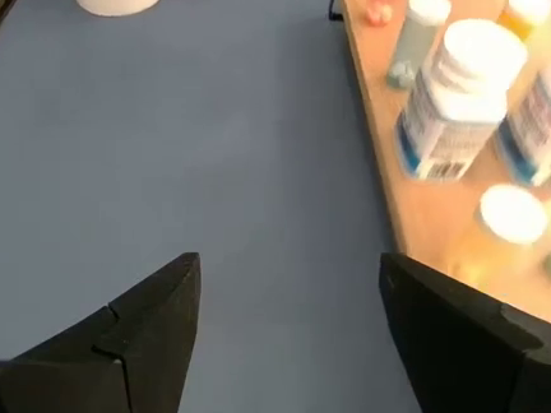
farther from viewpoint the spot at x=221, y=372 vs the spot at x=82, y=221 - the spot at x=82, y=221
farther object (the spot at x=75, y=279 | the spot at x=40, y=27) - the spot at x=40, y=27
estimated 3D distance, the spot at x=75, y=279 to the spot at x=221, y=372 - 11 cm
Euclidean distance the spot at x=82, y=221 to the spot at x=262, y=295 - 14 cm
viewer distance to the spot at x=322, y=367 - 24 cm
